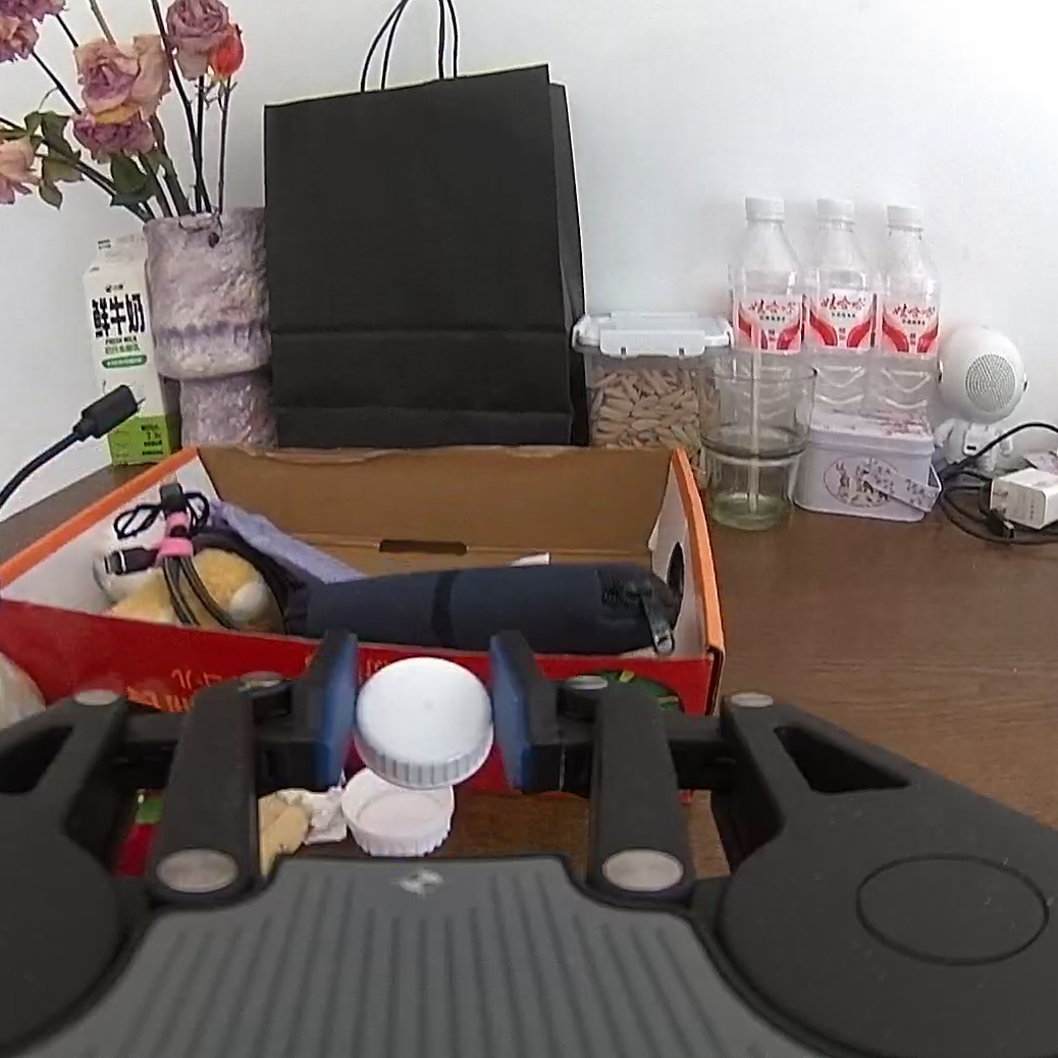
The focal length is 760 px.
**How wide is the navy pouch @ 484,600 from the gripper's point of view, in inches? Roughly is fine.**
1 in.

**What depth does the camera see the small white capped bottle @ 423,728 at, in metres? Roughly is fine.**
0.12 m.

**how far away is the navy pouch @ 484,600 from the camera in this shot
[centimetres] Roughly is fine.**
25 cm.

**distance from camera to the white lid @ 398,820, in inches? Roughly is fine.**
10 in.

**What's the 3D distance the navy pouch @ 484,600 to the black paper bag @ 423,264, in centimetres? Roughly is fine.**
39 cm.

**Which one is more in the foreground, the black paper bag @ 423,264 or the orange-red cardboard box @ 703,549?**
The orange-red cardboard box.

